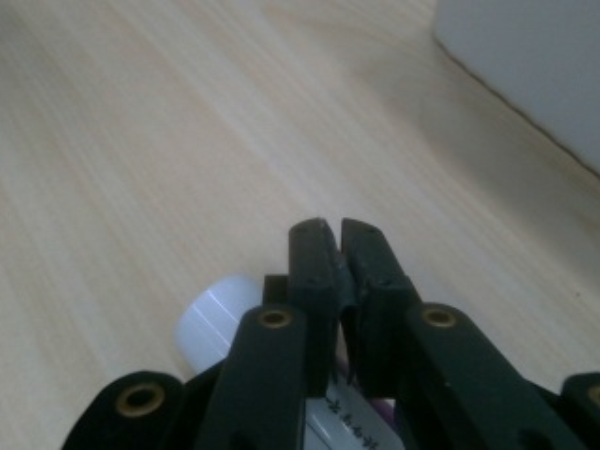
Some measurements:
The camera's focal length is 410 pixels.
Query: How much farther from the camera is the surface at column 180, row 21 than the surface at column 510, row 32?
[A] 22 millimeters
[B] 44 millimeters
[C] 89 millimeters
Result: [B] 44 millimeters
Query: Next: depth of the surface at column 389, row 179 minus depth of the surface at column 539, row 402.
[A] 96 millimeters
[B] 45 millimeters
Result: [A] 96 millimeters
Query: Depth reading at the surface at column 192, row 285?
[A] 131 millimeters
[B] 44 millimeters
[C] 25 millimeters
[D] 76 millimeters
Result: [A] 131 millimeters
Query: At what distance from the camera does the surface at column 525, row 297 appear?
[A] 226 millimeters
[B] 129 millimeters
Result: [B] 129 millimeters
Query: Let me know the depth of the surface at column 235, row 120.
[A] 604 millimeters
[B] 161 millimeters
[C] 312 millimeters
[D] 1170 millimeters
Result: [B] 161 millimeters
